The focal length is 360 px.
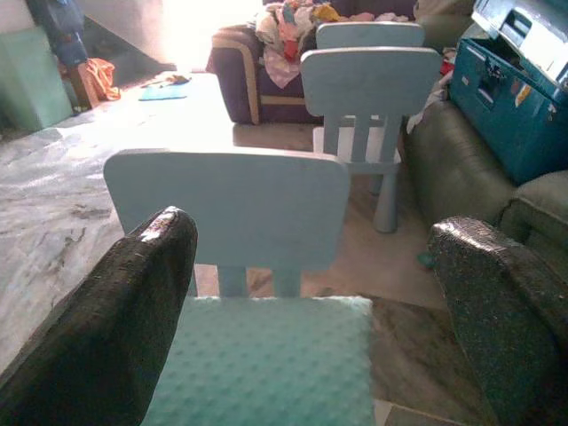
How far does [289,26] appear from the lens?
1.889m

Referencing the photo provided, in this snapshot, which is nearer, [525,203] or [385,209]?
[525,203]

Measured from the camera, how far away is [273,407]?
0.410 meters

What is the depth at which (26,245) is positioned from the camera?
135.0cm

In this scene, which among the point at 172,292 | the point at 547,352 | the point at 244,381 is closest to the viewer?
the point at 547,352

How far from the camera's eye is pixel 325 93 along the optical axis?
102.5 centimetres

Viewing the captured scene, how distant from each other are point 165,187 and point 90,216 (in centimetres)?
112.2

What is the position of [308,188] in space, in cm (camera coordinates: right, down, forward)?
(3.2, -3.7, 52.5)

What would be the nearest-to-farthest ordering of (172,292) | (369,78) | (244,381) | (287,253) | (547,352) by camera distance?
1. (547,352)
2. (172,292)
3. (244,381)
4. (287,253)
5. (369,78)

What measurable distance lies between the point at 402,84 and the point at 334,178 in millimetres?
627

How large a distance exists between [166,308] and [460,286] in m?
0.069

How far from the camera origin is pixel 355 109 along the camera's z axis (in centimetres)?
105.8

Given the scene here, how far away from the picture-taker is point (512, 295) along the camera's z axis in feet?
0.223

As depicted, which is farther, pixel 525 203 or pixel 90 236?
pixel 90 236

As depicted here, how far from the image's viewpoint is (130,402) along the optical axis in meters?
0.067

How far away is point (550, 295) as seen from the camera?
0.207ft

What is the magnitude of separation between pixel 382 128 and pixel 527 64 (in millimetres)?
452

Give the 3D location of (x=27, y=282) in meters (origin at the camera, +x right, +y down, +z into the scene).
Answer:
(-0.877, 0.229, 1.204)

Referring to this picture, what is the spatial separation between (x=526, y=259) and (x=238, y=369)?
0.423m

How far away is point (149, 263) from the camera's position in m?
0.070

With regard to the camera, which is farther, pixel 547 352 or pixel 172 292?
pixel 172 292

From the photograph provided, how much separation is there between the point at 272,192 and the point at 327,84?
1.946ft

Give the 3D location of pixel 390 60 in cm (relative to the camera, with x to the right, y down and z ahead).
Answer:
(27.6, -41.0, 95.1)
